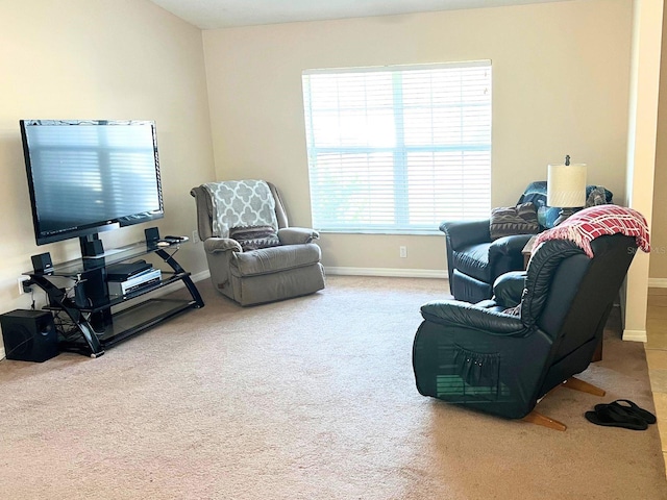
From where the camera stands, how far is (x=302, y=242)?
17.4 feet

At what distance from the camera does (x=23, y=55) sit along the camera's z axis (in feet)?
13.3

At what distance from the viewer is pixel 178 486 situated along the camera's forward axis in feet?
8.19

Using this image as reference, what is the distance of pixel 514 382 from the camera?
9.03 ft

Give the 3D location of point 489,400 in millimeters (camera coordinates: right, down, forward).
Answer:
(717, 693, 2863)

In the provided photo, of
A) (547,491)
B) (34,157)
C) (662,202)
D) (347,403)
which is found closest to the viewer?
(547,491)

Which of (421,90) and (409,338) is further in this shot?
(421,90)

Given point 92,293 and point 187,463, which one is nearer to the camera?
point 187,463

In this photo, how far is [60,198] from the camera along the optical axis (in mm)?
4059

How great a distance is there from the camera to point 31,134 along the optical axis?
12.6ft

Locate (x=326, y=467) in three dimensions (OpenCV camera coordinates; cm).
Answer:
(-3, 90, 259)

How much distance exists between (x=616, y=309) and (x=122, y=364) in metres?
3.41

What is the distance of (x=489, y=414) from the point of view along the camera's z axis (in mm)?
2928

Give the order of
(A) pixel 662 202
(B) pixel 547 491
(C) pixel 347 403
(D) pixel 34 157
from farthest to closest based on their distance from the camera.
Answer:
(A) pixel 662 202, (D) pixel 34 157, (C) pixel 347 403, (B) pixel 547 491

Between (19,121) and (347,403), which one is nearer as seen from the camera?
(347,403)

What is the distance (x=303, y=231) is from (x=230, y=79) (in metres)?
1.76

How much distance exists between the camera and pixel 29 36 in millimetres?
4098

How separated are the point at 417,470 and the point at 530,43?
3.85 m

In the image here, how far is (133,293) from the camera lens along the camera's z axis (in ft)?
14.4

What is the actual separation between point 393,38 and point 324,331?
2.72 meters

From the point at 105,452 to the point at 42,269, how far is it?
64.7 inches

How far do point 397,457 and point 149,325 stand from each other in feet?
8.06

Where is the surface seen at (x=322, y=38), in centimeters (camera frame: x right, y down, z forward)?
(-10, -191, 561)
